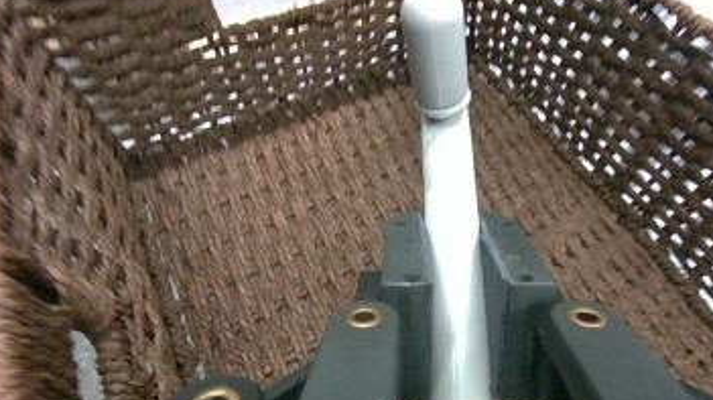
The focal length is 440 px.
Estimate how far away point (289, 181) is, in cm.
26.4
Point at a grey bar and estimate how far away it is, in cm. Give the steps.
Position in the image: (445, 177)
Edge pixels: (426, 219), (479, 215)
Size in pixels = √((479 − 426)² + (219 − 215)²) = 53 px
Physical size ≈ 1.3 cm
Distance = focal length × physical size ÷ size in pixels = 440 × 1.3 ÷ 53 = 10.8 cm
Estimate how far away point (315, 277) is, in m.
0.232
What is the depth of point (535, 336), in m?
0.079
